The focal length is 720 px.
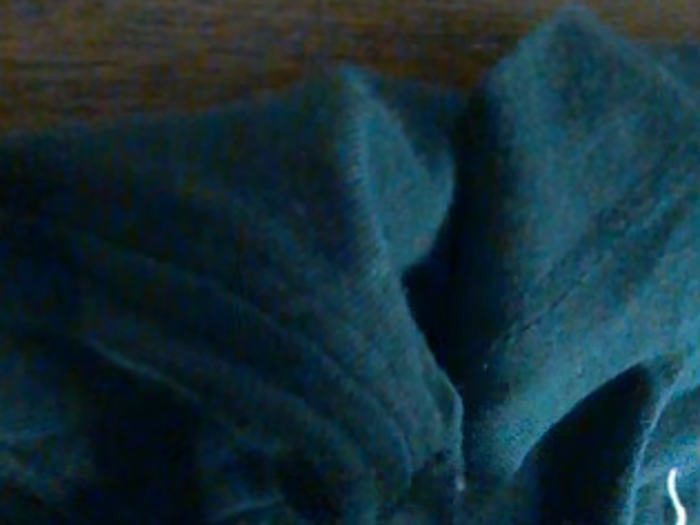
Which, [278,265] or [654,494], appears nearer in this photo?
[278,265]

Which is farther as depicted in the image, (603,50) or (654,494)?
(654,494)

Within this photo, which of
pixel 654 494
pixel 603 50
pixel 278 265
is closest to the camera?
pixel 278 265

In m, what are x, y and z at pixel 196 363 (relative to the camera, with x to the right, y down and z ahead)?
(-0.014, 0.009, 0.065)

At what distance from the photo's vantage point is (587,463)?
0.308ft

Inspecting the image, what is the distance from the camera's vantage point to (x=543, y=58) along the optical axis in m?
0.085

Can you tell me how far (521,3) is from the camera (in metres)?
0.109

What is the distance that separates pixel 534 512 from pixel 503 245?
1.54 inches

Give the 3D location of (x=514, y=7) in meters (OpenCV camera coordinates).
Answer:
(0.025, -0.038, 0.109)

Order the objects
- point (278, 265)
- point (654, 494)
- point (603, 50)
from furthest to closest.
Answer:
point (654, 494)
point (603, 50)
point (278, 265)

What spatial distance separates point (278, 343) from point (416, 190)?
0.024 metres

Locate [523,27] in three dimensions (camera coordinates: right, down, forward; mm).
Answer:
(26, -36, 111)

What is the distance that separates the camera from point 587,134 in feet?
0.281

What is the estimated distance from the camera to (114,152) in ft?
0.223

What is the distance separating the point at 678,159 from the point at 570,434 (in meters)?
0.039

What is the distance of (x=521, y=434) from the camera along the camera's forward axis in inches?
3.33

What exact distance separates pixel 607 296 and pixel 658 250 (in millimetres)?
10

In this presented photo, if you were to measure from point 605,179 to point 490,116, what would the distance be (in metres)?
0.017

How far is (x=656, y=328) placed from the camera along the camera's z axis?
0.297 feet

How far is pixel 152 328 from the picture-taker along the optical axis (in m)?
0.066

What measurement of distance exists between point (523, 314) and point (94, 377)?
46 millimetres

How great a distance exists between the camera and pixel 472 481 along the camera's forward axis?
0.086 metres
